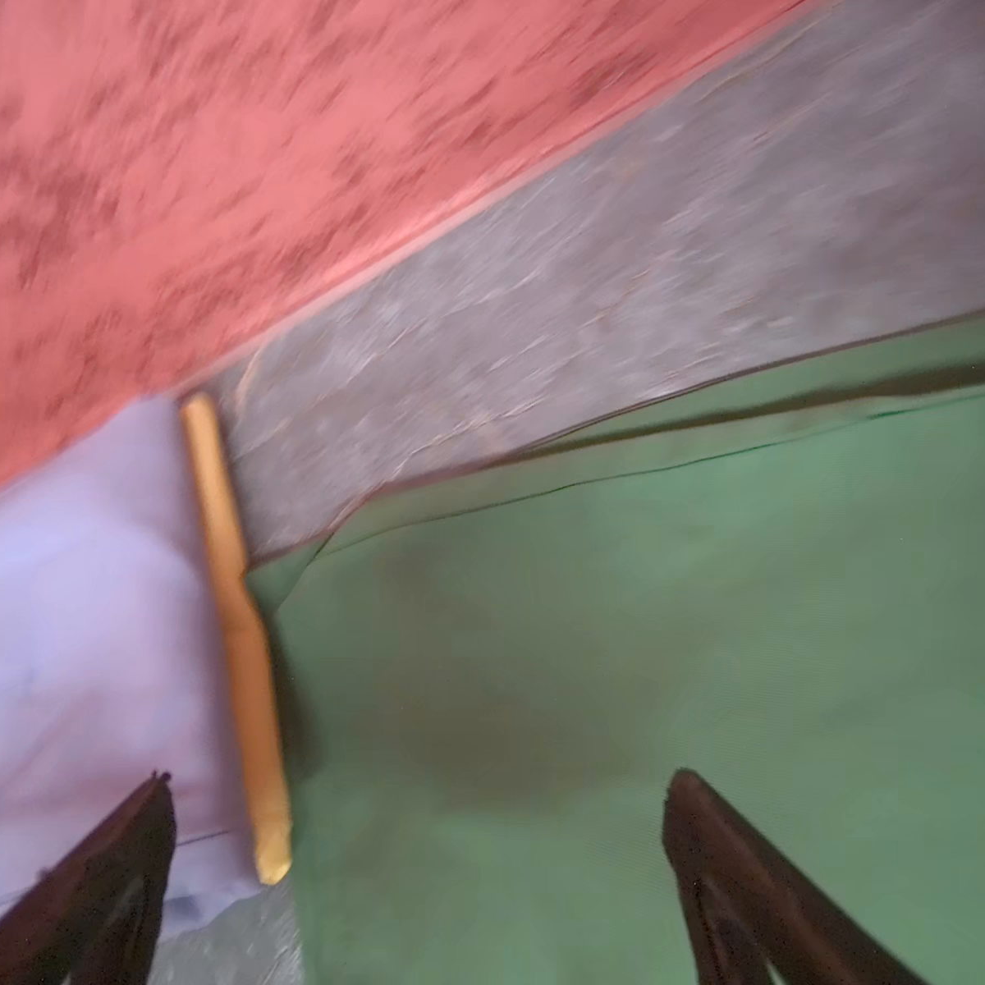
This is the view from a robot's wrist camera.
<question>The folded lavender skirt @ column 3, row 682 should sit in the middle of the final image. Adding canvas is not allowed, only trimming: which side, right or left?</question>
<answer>right</answer>
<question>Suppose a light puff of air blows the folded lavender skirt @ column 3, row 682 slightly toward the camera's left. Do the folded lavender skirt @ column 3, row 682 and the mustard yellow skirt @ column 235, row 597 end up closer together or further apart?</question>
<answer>further apart</answer>
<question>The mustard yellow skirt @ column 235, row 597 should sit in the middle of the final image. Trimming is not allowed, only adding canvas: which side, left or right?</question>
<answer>left</answer>
